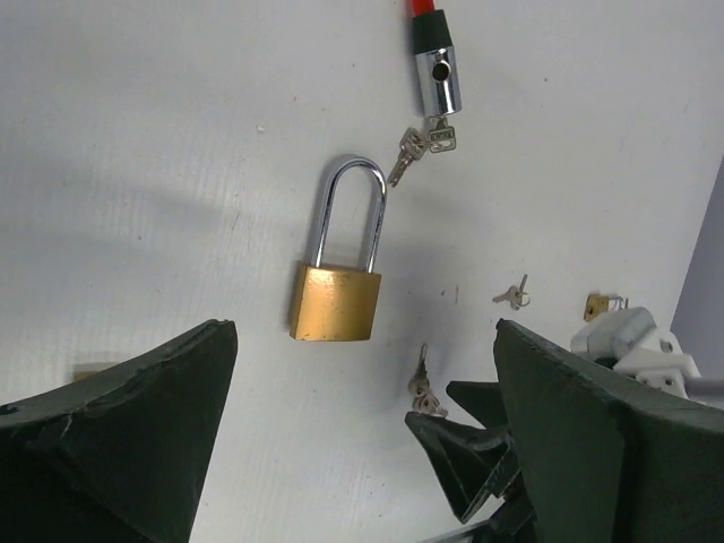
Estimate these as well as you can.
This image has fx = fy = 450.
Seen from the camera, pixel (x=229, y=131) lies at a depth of 9.0 inches.
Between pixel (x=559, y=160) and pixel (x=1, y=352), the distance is 16.5 inches.
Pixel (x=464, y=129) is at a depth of 12.8 inches.
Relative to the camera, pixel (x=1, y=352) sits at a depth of 7.6 inches.
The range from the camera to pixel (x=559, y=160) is 15.8 inches.
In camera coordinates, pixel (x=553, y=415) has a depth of 3.9 inches.
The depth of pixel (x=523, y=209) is 15.2 inches.
